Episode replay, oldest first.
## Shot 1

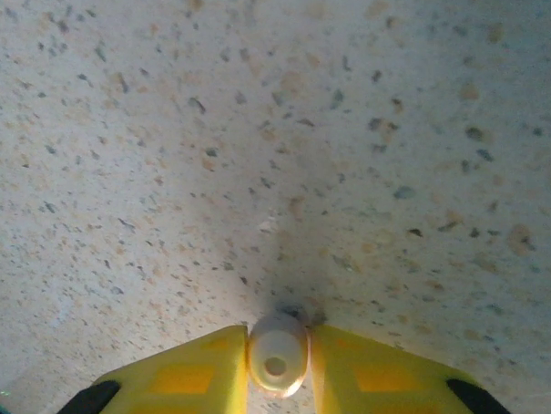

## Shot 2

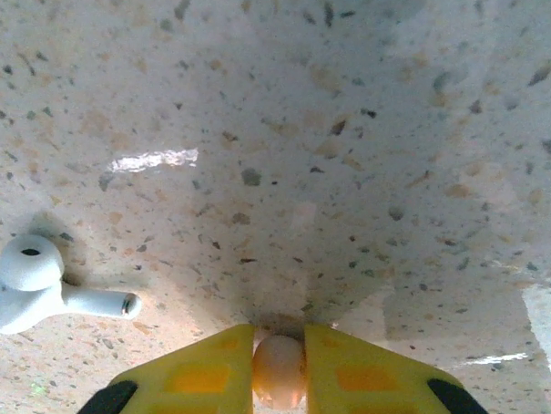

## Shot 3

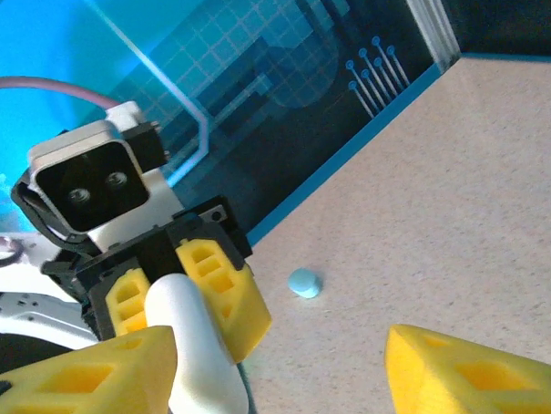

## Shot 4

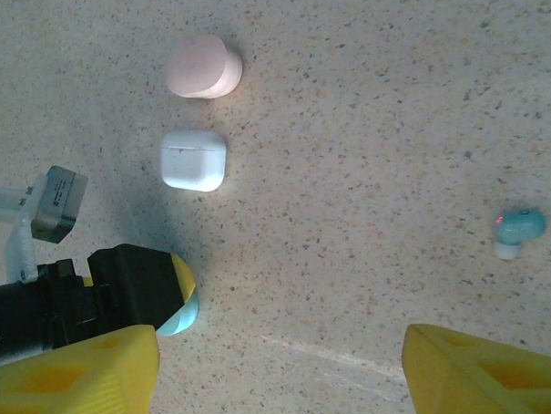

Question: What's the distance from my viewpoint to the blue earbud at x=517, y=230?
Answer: 0.169 metres.

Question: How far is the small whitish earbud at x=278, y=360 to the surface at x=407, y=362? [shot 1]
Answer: 0.031 metres.

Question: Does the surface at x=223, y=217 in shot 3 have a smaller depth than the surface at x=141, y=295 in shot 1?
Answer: Nope.

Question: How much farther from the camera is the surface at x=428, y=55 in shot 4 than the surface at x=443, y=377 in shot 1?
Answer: 0.136 metres.

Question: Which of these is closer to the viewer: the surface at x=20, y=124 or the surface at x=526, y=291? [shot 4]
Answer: The surface at x=526, y=291.

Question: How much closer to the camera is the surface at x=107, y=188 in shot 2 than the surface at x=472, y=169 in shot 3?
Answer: 0.472 metres.

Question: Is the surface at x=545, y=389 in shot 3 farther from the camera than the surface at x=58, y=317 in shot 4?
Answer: Nope.

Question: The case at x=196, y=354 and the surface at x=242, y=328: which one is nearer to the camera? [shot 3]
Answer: The case at x=196, y=354.

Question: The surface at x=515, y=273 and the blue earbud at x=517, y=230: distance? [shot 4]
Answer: 0.026 metres.

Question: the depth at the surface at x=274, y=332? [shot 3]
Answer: 0.575 metres.

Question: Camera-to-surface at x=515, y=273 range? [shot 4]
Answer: 0.180 metres.

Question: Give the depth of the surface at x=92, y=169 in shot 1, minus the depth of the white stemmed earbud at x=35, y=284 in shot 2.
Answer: 0.030 metres.

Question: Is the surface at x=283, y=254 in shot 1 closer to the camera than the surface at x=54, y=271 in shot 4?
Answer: Yep.

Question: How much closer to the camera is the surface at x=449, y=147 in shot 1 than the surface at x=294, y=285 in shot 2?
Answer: 0.023 metres.

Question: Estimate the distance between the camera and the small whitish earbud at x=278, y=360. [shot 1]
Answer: 0.085 metres.

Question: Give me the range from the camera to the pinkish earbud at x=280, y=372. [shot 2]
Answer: 0.084 metres.

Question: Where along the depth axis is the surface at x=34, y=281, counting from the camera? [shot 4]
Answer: 0.203 metres.

